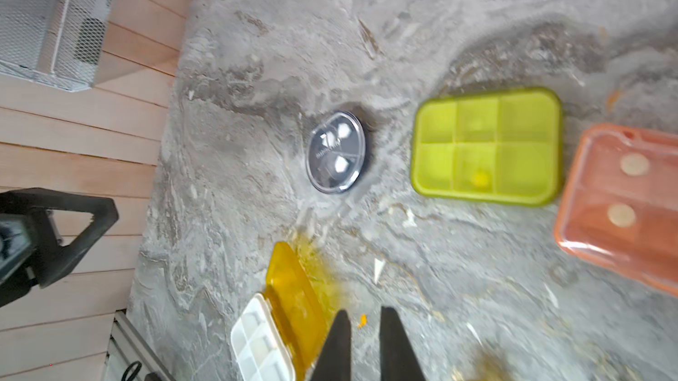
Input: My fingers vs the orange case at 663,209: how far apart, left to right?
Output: 14.4 cm right
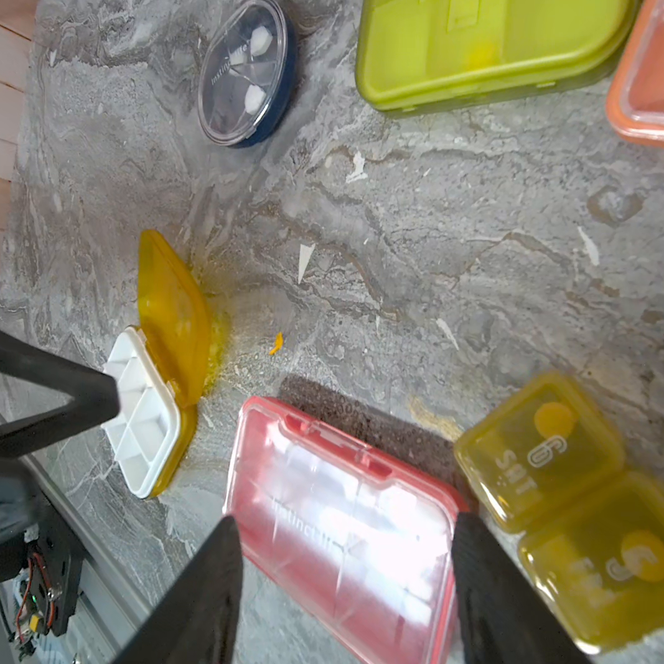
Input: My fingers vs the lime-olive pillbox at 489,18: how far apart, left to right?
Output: 4.5 cm right
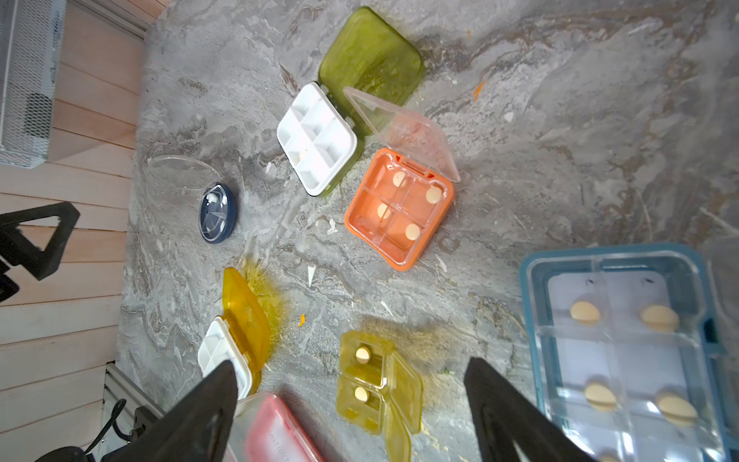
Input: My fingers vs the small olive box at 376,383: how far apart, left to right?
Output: 1.4 cm right
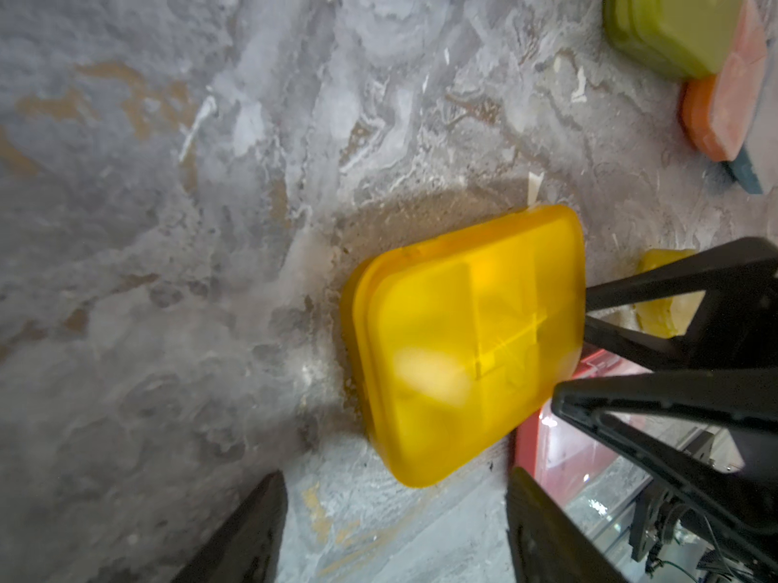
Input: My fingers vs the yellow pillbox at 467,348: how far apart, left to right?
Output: 2.2 cm right
